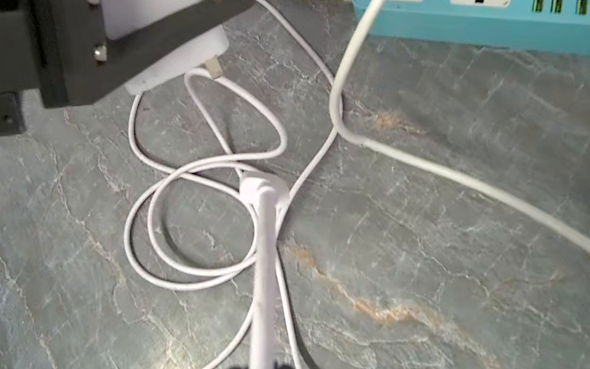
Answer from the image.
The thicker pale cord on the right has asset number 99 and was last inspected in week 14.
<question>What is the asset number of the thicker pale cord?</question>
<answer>99</answer>
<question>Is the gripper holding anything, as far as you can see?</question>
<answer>No grip on any object can be clearly seen.</answer>
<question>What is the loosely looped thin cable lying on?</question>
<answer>A grey marble-patterned surface</answer>
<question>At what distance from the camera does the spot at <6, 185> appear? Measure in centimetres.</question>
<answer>39.6 cm</answer>
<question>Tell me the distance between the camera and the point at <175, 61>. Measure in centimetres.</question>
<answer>19.0 cm</answer>
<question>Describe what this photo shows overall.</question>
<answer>The photo looks down at a grey, marble-patterned surface with a loosely coiled white cable lying on it. A thicker pale cord runs along the right side, and part of a blue power strip shows at the top right. Dark hardware and a white object are at the top left, and a white rod-like piece extends up from the bottom.</answer>
